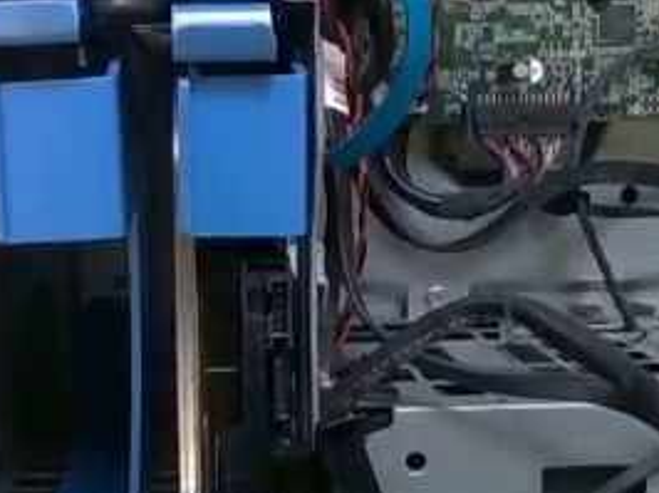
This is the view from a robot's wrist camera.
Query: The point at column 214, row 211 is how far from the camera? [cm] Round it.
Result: The point at column 214, row 211 sits about 16 centimetres away.
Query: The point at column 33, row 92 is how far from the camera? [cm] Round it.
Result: The point at column 33, row 92 sits about 15 centimetres away.
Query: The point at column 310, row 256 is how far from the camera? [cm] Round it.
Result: The point at column 310, row 256 sits about 17 centimetres away.
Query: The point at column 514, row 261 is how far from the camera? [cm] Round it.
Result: The point at column 514, row 261 sits about 32 centimetres away.
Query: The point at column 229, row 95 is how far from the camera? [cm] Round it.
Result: The point at column 229, row 95 sits about 15 centimetres away.
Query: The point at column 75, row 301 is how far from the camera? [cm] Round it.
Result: The point at column 75, row 301 sits about 30 centimetres away.
